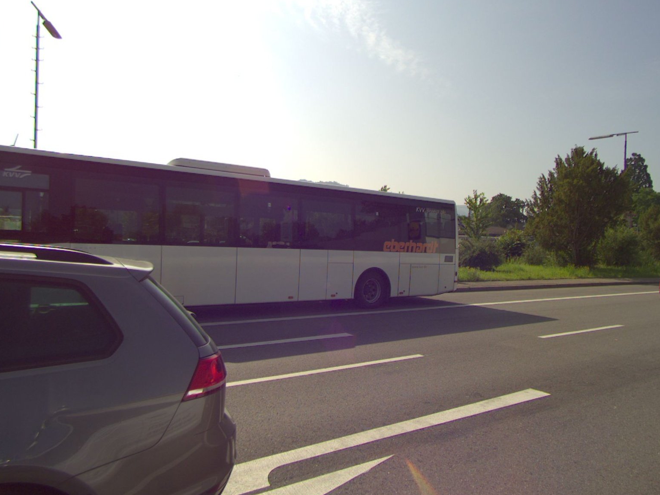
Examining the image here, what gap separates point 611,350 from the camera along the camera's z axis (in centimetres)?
675

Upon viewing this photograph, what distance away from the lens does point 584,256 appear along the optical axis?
29058mm

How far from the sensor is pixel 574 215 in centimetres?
2773

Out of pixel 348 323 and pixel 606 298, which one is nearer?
pixel 348 323

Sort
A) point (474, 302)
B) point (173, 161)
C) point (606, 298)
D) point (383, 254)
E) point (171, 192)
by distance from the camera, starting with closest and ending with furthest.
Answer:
point (173, 161)
point (171, 192)
point (383, 254)
point (474, 302)
point (606, 298)

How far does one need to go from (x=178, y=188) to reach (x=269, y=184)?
256cm

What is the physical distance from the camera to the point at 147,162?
7.86 metres

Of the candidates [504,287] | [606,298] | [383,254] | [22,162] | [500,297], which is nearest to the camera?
[22,162]

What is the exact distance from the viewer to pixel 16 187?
6.70 meters

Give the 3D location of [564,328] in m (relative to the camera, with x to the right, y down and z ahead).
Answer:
(4.58, 1.52, 8.50)

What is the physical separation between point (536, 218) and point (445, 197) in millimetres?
18402

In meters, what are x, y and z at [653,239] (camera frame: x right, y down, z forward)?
(28.00, -0.68, 38.06)

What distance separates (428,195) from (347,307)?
4.08 meters

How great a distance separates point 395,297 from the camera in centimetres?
1270

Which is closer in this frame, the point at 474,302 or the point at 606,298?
the point at 474,302

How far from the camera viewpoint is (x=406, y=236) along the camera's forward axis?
11437 mm

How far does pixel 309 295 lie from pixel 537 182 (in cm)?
2593

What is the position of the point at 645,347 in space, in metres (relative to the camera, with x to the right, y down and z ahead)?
(5.01, 1.53, 6.98)

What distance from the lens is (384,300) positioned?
38.8 feet

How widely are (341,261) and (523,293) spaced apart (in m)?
8.27

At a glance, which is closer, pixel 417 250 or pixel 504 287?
pixel 417 250

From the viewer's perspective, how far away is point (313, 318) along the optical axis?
29.4 feet

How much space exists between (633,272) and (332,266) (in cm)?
2520
